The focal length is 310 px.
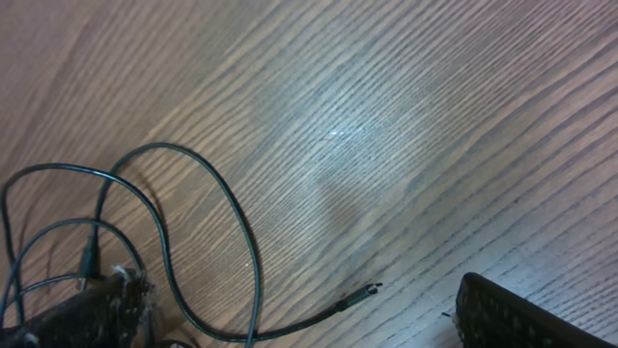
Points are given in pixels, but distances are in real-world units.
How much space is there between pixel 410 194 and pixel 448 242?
0.134 feet

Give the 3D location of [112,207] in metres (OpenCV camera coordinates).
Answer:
(-0.179, 0.032, 0.287)

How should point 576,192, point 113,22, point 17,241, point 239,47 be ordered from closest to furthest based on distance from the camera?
point 576,192, point 239,47, point 113,22, point 17,241

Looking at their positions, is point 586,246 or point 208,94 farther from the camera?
point 208,94

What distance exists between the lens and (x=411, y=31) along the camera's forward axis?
21.3cm

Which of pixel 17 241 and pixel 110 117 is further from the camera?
pixel 17 241

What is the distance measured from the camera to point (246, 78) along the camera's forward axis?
0.25m

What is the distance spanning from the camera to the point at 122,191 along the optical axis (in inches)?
11.17

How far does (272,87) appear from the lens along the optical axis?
0.789 feet

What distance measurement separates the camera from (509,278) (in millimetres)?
205

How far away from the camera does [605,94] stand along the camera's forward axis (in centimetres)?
18.6

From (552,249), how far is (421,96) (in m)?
0.13

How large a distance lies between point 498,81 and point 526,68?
17 mm

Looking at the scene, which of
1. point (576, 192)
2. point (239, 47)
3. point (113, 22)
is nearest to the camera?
point (576, 192)

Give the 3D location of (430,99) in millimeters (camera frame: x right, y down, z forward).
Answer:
(84, -50, 212)

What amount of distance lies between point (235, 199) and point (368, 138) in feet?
0.38

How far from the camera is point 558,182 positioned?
195 mm

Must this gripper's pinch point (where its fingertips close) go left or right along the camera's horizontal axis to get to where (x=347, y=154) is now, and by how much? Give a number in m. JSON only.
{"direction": "right", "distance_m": 0.030}

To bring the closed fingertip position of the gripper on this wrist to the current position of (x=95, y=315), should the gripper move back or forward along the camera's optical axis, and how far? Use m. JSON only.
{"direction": "back", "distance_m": 0.025}

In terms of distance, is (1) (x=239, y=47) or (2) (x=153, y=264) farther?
(2) (x=153, y=264)

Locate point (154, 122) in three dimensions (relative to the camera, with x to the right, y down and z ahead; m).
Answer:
(-0.131, -0.044, 0.270)

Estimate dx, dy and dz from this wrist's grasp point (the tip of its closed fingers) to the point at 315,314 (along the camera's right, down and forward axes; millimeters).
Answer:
(7, 75, 147)

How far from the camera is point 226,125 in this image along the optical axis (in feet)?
0.83

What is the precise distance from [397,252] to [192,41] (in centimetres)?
23.1

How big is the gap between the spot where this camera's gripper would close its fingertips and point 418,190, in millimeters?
147

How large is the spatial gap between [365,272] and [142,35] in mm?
269

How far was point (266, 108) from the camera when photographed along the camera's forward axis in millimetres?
243
